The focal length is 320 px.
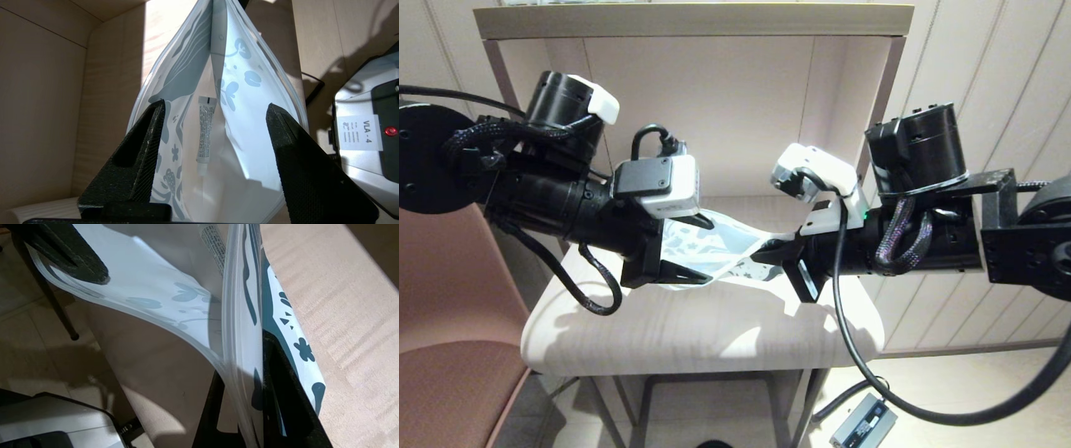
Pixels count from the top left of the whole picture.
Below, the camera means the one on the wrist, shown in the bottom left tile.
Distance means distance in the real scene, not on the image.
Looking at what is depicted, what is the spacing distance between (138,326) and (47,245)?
10.7cm

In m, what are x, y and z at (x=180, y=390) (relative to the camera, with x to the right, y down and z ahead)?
(-0.011, 0.035, 0.205)

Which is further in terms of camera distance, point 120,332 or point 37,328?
point 37,328

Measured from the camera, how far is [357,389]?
8.18 inches

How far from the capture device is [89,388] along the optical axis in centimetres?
93.5

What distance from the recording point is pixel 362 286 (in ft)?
0.77

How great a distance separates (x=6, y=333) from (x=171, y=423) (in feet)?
3.17

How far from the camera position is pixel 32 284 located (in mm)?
1052

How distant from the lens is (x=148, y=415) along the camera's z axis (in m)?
0.21

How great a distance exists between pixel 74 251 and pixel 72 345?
91.9 centimetres

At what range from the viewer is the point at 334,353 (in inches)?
8.51

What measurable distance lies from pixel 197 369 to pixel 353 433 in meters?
0.11

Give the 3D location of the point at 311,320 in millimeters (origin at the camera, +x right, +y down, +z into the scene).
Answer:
(80, -11, 224)

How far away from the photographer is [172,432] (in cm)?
20.1

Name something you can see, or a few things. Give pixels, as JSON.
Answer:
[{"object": "film", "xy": [245, 315]}]

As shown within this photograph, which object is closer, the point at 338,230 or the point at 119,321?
the point at 119,321

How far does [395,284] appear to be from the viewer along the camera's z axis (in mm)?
238
